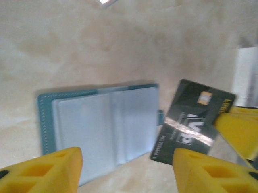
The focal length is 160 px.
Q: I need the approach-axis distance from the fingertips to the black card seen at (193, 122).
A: Approximately 52 millimetres.
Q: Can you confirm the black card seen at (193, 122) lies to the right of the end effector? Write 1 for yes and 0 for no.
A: 1
